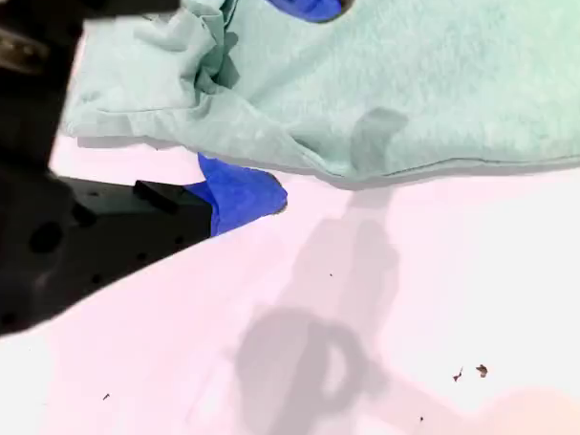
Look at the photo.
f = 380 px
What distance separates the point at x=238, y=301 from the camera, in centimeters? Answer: 15.4
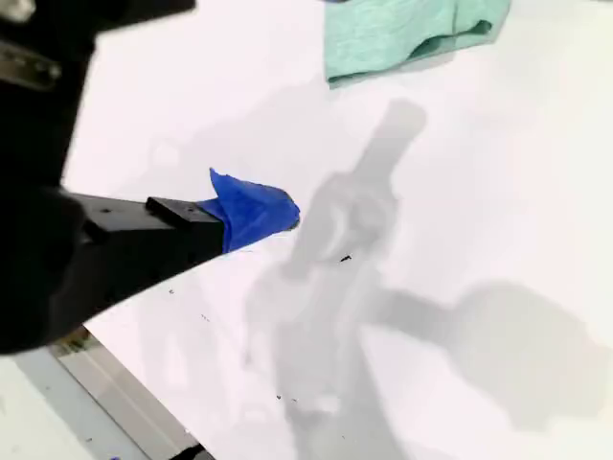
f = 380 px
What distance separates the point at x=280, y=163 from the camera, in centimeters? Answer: 16.7
